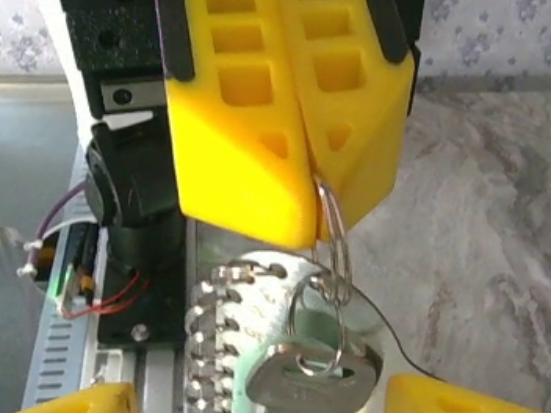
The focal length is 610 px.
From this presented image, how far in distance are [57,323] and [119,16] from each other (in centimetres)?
40.1

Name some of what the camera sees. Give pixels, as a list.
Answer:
- thin silvery wire ring [337, 241]

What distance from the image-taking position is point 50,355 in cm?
48.2

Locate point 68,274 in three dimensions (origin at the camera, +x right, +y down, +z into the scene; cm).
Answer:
(-17.8, 5.8, 52.2)

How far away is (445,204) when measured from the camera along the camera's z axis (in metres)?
0.630

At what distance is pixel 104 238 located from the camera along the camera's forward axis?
576 mm

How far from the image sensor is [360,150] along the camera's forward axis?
0.371 ft

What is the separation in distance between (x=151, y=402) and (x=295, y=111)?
0.391 m

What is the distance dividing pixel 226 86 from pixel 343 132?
0.025 metres

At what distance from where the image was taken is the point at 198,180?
4.83 inches

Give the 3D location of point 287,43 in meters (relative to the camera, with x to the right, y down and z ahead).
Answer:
(0.002, -0.033, 0.123)

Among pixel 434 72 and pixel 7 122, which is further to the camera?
pixel 434 72

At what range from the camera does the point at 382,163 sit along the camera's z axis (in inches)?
4.88

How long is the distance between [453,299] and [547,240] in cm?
13.2

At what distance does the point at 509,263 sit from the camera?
57.6 centimetres

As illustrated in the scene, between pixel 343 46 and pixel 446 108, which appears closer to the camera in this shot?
pixel 343 46

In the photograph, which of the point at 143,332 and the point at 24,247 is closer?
the point at 143,332

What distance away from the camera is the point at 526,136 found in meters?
0.721
